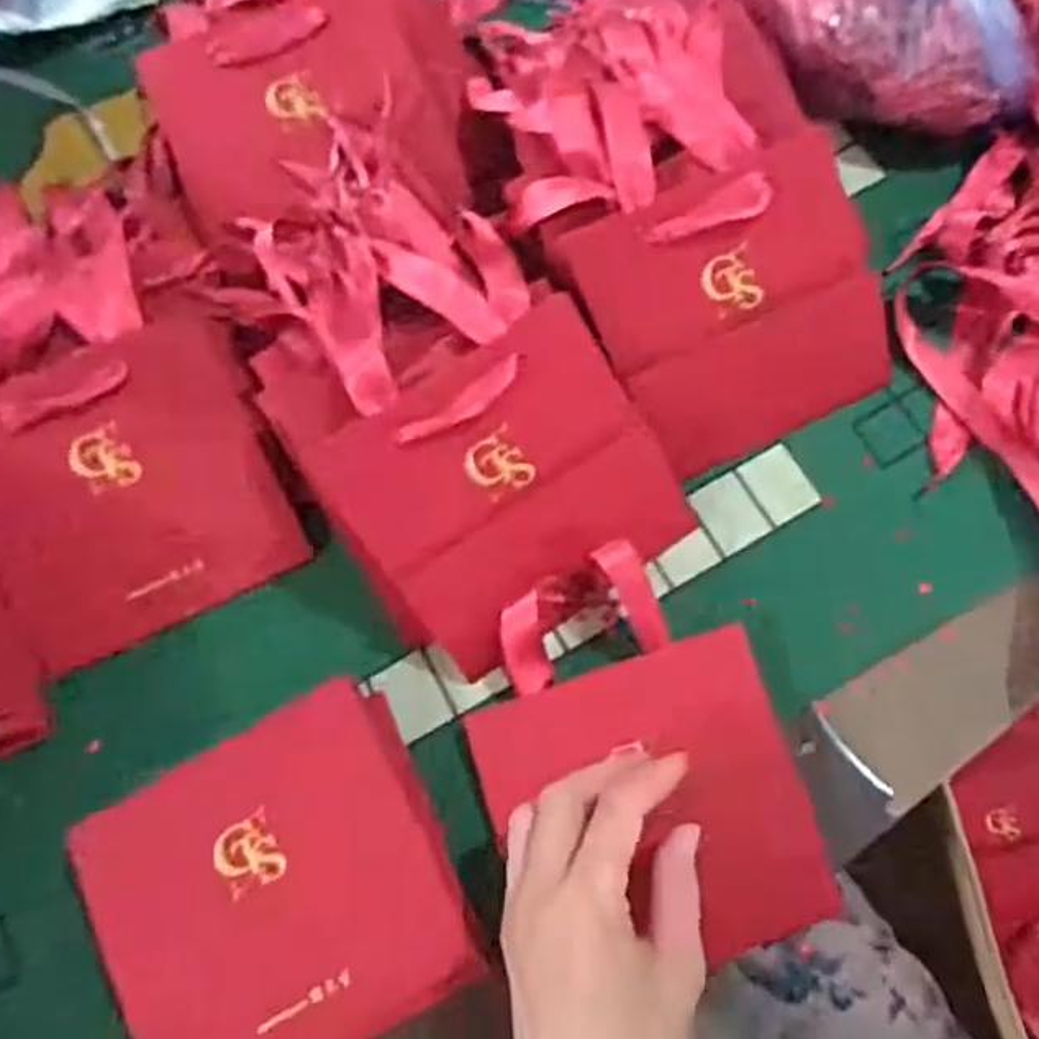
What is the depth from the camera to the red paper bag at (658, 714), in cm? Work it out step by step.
Edge pixels: (561, 576), (713, 968)
Physical span parallel to the image plane ≈ 19.3 cm
Span in the image = √((713 - 561)² + (968 - 576)²) = 420 px
Focal length ≈ 930 px
Depth = focal length · physical span / span in the image = 930 · 19.3 / 420 = 42.7 cm
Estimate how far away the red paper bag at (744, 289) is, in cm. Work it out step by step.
Edge pixels: (610, 364), (867, 239)
Physical span parallel to the image plane ≈ 14.5 cm
Span in the image = √((867 - 610)² + (364 - 239)²) = 286 px
Depth = focal length · physical span / span in the image = 930 · 14.5 / 286 = 47.2 cm
